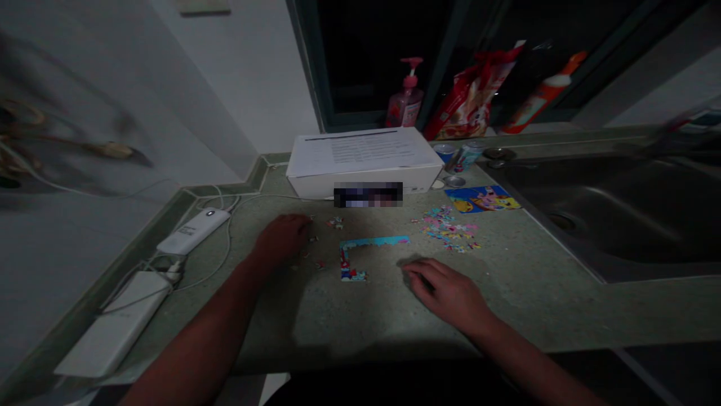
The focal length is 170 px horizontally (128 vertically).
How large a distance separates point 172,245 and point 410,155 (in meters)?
0.596

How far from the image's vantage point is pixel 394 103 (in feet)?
1.579

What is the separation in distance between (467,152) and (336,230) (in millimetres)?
427

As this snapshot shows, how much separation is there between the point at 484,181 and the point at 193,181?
79.9 cm

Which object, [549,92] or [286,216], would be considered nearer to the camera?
[286,216]

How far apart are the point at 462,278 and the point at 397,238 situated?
145mm

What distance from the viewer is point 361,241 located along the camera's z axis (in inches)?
15.06

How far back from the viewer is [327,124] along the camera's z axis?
59.1 cm

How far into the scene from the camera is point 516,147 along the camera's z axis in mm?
584

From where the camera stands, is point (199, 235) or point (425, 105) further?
point (425, 105)

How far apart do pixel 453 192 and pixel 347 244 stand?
338 mm

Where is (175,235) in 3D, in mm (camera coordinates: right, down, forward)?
(-396, 100, 391)

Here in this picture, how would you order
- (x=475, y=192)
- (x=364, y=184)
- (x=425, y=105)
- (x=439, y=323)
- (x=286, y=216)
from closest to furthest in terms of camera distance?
(x=439, y=323) < (x=286, y=216) < (x=364, y=184) < (x=475, y=192) < (x=425, y=105)

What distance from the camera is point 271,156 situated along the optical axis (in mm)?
596

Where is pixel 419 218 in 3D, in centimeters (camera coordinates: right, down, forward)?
(16.2, 5.2, 41.5)

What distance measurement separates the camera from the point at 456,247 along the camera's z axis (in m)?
0.361

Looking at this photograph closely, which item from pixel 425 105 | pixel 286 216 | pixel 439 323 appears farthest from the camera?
pixel 425 105

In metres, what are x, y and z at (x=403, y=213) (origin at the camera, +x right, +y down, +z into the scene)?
(0.130, 0.037, 0.429)

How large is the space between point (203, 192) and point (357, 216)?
0.470 metres

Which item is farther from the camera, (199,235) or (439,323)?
(199,235)

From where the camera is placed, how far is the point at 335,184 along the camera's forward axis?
42.3cm

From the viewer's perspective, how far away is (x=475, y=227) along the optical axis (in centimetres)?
39.3

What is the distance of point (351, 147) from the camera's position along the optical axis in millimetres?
437
